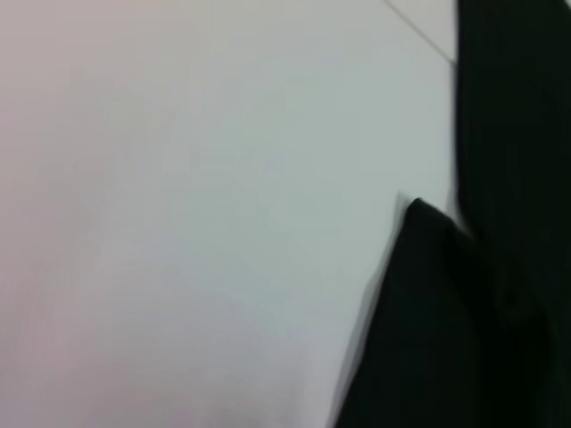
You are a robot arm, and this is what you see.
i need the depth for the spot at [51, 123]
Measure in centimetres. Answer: 19.5 centimetres
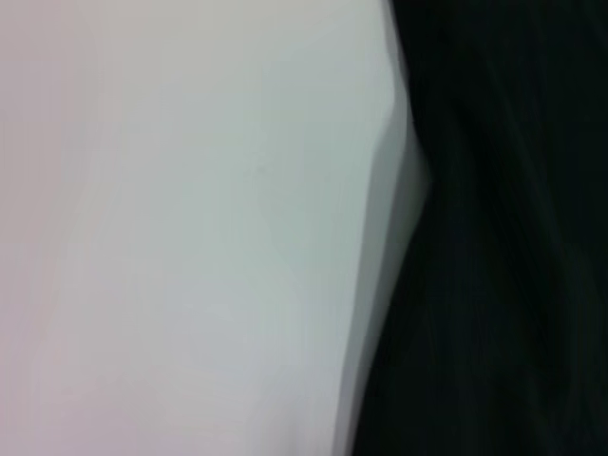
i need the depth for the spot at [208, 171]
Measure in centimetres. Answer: 19.0 centimetres
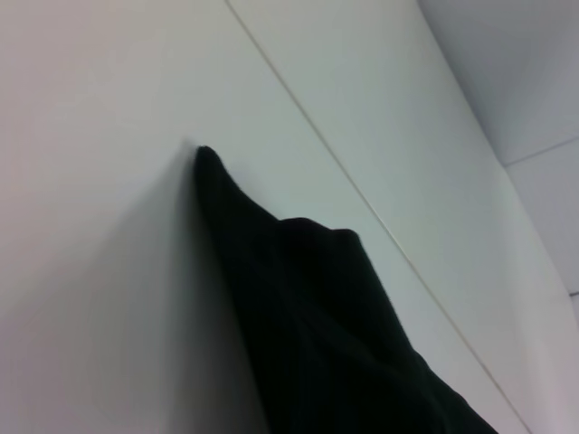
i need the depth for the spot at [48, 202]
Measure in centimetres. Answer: 17.3 centimetres
